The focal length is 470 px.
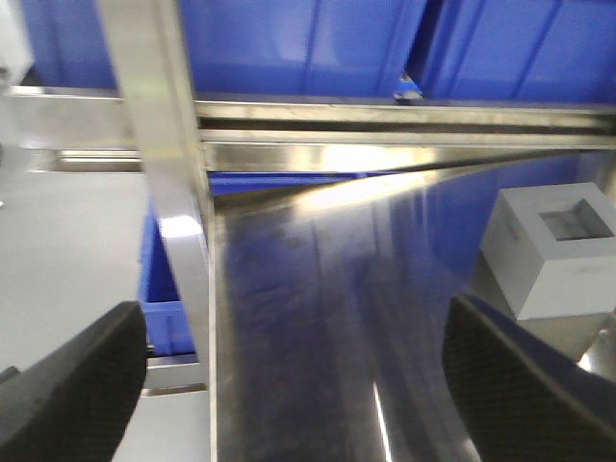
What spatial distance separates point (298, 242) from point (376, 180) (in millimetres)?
141

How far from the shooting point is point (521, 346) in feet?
0.300

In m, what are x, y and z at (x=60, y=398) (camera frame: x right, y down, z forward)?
(-0.039, 0.031, 0.078)

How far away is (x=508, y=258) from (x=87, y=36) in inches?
19.52

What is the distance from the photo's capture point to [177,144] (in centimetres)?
51.2

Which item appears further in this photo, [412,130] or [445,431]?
[412,130]

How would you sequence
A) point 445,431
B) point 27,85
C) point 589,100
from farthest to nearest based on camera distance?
point 589,100 > point 27,85 > point 445,431

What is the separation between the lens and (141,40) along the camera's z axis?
43.8 cm

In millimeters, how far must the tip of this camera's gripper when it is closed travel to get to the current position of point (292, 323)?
314

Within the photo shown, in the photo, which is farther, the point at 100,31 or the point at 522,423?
the point at 100,31

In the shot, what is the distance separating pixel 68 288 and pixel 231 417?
51.25 inches

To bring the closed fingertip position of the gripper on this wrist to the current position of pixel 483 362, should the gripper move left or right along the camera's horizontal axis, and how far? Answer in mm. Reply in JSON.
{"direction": "right", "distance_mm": 39}

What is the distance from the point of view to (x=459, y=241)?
50.1 cm

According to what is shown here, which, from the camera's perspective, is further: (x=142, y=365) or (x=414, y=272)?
(x=414, y=272)

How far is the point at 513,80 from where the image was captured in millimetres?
643

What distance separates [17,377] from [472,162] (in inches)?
23.62

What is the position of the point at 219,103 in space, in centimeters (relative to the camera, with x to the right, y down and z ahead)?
(-8.9, -12.3, 54.2)

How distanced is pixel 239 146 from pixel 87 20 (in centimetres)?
21.1

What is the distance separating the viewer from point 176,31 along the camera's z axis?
442 millimetres

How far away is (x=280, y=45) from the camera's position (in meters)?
0.567

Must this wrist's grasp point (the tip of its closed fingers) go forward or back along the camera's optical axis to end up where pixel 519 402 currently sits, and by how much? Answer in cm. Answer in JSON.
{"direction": "back", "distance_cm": 3.3}

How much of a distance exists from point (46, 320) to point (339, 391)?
4.219 ft

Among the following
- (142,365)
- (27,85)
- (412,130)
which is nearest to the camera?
(142,365)

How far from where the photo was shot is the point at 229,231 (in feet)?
1.699

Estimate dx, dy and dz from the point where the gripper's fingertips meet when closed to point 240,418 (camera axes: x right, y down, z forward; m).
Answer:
(-0.044, 0.127, 0.241)

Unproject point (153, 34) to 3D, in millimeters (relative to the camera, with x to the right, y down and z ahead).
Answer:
(-132, -162, 436)

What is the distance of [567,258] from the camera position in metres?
0.377
